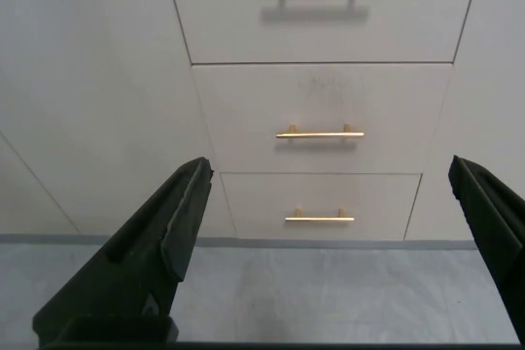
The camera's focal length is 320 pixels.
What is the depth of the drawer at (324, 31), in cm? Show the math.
True size ≈ 37.8 cm
Edges: (184, 31), (460, 31)
Size in pixels = 460 − 184 = 276 px
Depth = focal length × true size ÷ size in pixels = 320 × 37.8 ÷ 276 = 43.8 cm
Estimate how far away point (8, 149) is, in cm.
60.1
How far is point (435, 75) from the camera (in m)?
0.464
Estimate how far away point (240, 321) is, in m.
0.713
